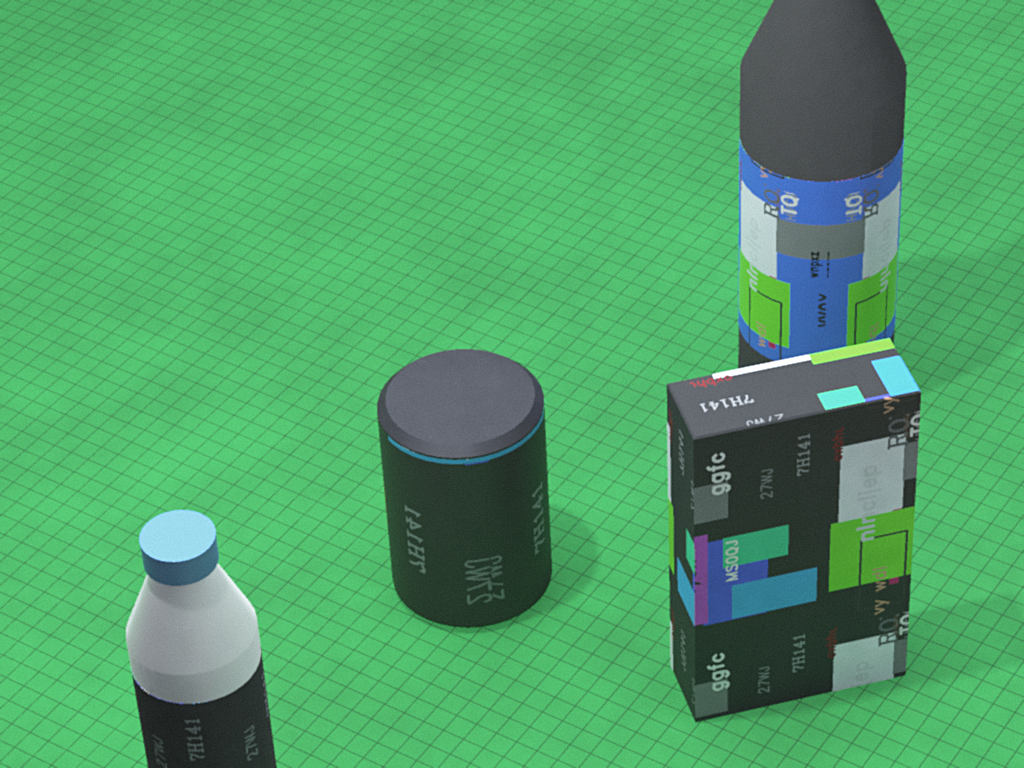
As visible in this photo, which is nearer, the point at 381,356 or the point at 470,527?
the point at 470,527

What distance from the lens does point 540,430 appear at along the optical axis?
1.348m

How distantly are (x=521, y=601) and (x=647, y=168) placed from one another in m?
0.355

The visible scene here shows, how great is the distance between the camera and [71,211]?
65.20 inches

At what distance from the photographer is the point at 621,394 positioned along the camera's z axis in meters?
1.518

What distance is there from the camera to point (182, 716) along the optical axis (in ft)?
4.045

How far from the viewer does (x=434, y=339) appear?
155.8cm

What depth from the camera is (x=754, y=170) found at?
4.631 ft

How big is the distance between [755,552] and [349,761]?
202 millimetres

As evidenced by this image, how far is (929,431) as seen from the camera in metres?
1.487

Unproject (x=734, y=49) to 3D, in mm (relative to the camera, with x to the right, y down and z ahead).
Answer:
(127, -191, 1750)

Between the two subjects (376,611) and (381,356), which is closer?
(376,611)

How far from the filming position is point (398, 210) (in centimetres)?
164.4

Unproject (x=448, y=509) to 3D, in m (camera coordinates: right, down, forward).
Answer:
(-0.028, 0.055, 1.345)

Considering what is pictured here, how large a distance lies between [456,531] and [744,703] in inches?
5.79

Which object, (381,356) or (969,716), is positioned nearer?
(969,716)

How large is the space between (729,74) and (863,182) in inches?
13.53
